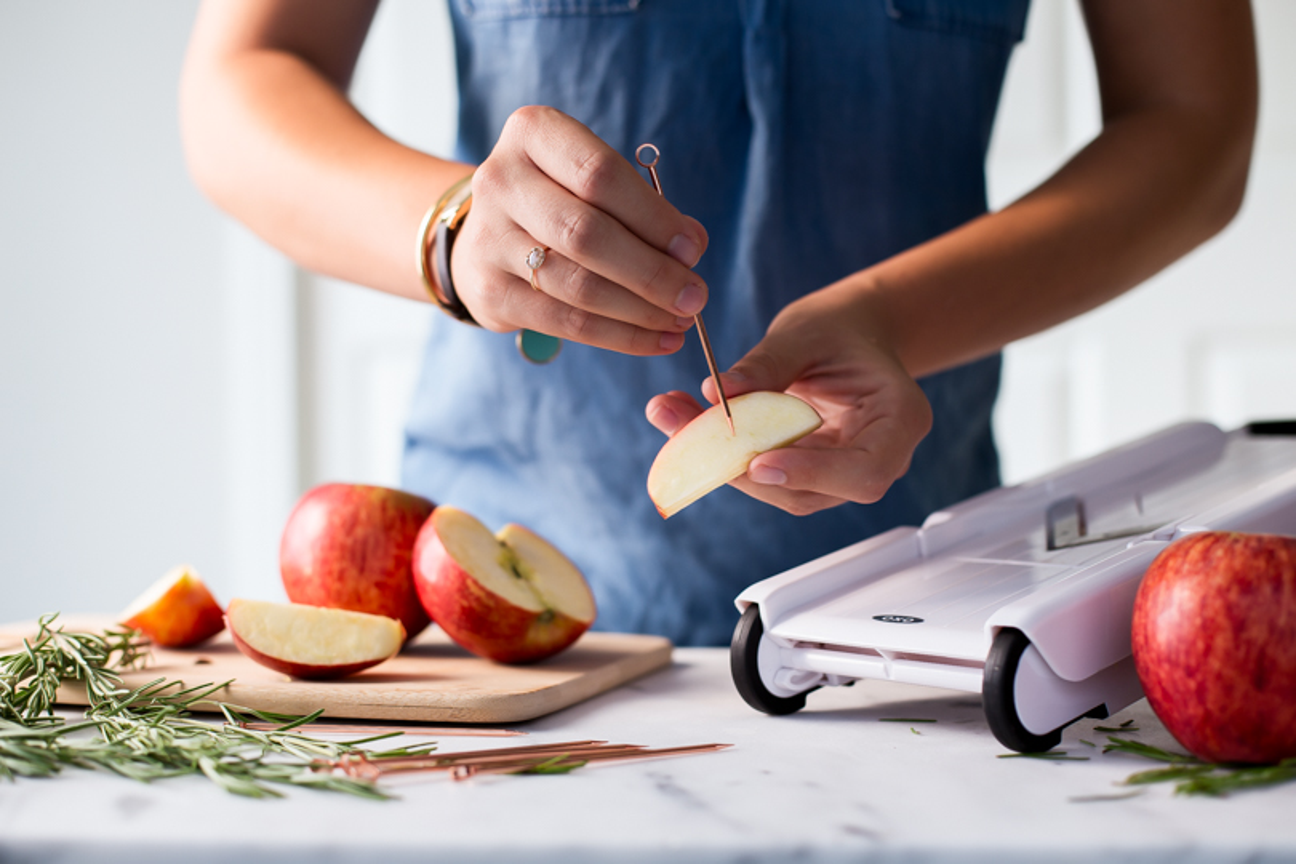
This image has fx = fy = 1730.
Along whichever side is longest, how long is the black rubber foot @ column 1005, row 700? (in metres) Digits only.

0.043

